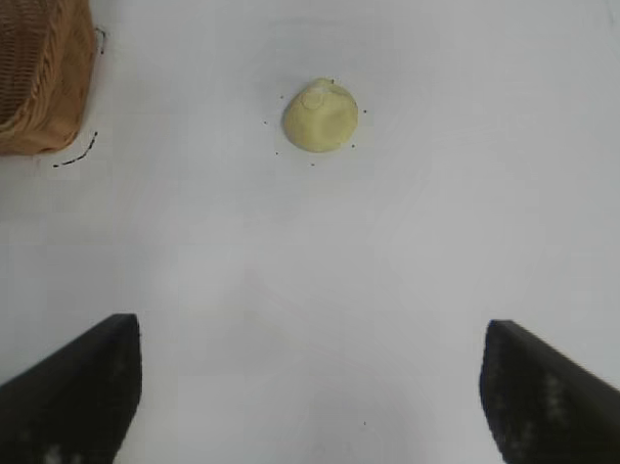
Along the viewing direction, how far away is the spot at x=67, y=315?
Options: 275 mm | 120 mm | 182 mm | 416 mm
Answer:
416 mm
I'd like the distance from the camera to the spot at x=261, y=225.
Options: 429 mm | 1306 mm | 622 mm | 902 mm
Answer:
429 mm
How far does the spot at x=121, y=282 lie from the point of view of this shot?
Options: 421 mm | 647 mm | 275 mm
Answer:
421 mm
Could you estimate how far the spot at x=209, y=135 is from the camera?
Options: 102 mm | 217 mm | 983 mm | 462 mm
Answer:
462 mm
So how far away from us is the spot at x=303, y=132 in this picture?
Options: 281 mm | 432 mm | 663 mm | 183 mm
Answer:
432 mm
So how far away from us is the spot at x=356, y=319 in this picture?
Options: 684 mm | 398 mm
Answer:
398 mm
